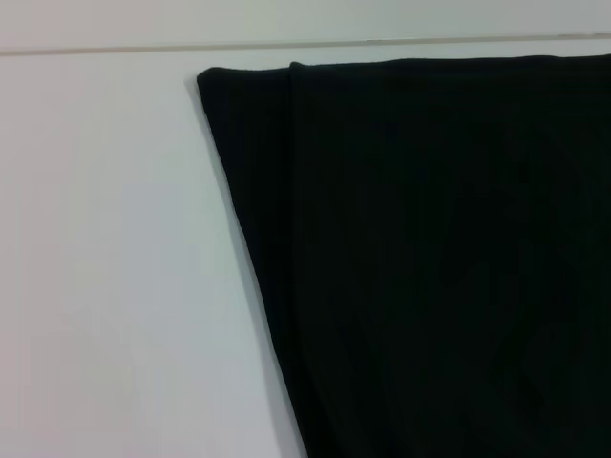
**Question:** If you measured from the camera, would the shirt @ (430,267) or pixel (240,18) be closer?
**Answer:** The shirt @ (430,267), it seems.

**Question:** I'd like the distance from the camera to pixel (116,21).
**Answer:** 11.2 in, roughly.

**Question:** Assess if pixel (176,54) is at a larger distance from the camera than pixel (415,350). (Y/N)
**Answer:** Y

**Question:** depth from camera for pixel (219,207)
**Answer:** 9.7 in from the camera.

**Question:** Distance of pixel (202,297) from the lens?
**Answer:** 8.8 in, roughly.

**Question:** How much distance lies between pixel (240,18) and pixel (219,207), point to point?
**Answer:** 4.6 in

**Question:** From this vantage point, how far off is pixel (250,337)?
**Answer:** Maybe 8.6 in.

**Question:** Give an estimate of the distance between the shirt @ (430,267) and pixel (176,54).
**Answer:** Best guess: 6.3 in.

